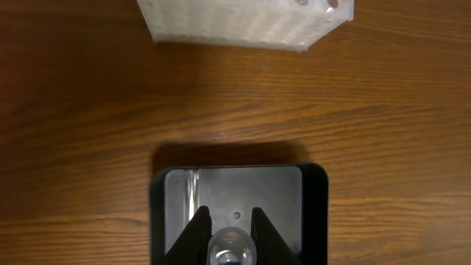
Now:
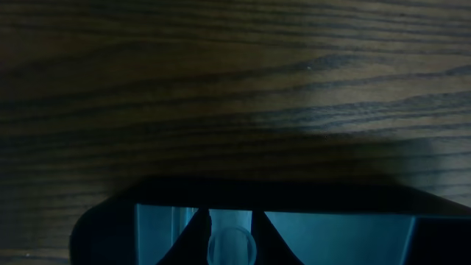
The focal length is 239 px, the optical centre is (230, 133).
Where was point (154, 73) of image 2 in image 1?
[173, 116]
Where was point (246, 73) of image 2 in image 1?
[214, 113]
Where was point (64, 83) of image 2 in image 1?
[131, 123]
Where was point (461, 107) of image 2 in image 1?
[310, 123]
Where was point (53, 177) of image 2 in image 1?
[121, 170]
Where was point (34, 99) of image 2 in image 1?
[115, 131]
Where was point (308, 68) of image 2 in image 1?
[241, 109]
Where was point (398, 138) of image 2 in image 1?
[286, 138]
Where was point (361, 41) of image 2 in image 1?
[263, 97]
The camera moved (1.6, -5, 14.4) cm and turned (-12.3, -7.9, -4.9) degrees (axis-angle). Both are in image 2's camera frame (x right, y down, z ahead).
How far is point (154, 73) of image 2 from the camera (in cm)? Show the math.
In image 1: (173, 116)
Lens distortion: small
With the camera's turn undone = (173, 116) rotated by (12.3, 7.9, 4.9) degrees = (209, 60)
Shift in x = 209 − 154 = 55 px
Pixels from centre = 209 − 230 = -21 px
Depth = (focal length × move right − pixels from centre × move ahead) ÷ shift = (239 × 1.6 − (-21) × 14.4) ÷ 55 = (382.4 − (-302.4)) ÷ 55 = 684.8 ÷ 55 = 12.5 cm
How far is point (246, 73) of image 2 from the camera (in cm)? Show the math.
In image 1: (214, 113)
Lens distortion: small
With the camera's turn undone = (214, 113) rotated by (12.3, 7.9, 4.9) degrees = (251, 60)
Shift in y = 60 − 73 = -13 px
Pixels from centre = 60 − 133 = -73 px
Depth = (focal length × move down − pixels from centre × move ahead) ÷ shift = (239 × (-5) − (-73) × 14.4) ÷ (-13) = (-1195 − (-1051.2)) ÷ (-13) = -143.8 ÷ (-13) = 11.1 cm
